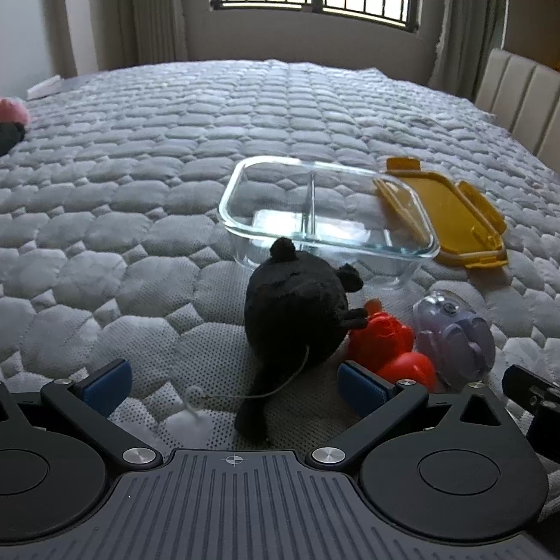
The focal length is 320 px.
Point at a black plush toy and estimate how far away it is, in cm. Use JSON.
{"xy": [298, 315], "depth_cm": 18.3}
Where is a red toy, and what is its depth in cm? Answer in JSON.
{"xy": [382, 346], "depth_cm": 18.5}
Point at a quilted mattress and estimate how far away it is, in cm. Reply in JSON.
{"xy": [88, 250], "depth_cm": 31.3}
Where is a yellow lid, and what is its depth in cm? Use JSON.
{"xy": [468, 226], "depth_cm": 32.6}
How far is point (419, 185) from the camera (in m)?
0.392
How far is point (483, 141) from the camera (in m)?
0.571
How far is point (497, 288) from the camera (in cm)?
26.4
